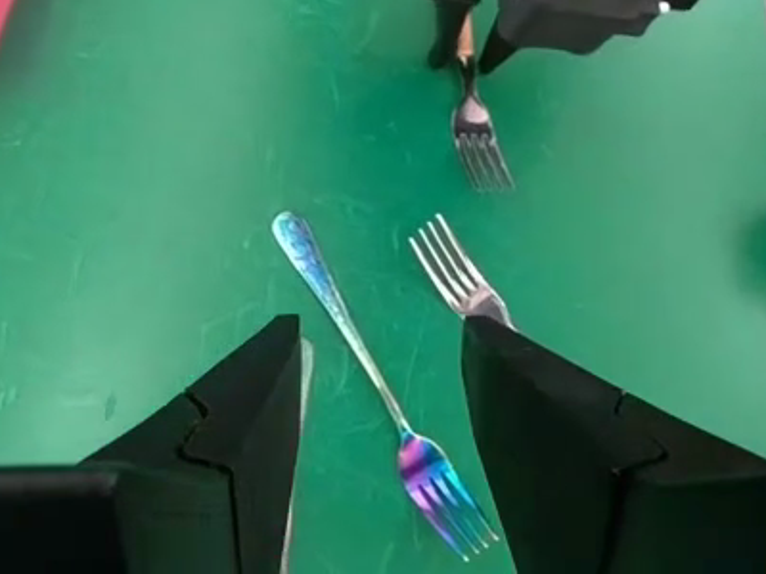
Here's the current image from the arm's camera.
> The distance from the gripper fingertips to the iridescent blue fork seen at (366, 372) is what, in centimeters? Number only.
19.5
